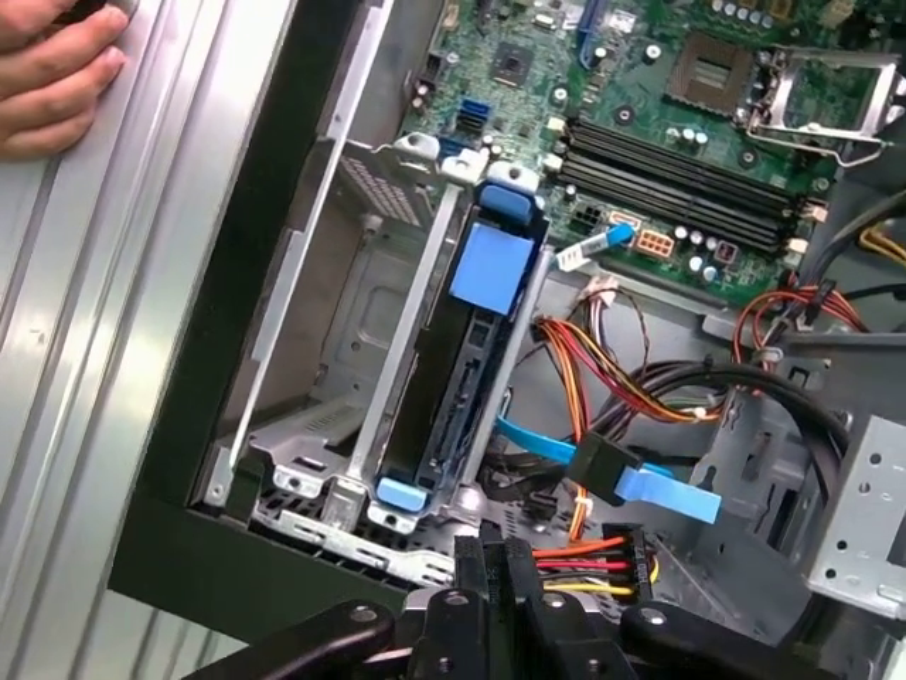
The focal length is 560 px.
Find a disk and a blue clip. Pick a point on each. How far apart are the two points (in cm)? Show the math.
Disk: pixel (474, 356), depth ≈ 19.3 cm
Blue clip: pixel (399, 493), depth ≈ 18.7 cm
Gap in the image plane ≈ 5.2 cm
Depth gap = 19.3 - 18.7 = 0.6 cm
Distance = sqrt(gap in the image plane^2 + depth gap^2) = sqrt(5.2^2 + 0.6^2) = 5.2 cm
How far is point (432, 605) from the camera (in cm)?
10.7
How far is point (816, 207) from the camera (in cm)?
29.9
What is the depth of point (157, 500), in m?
0.18
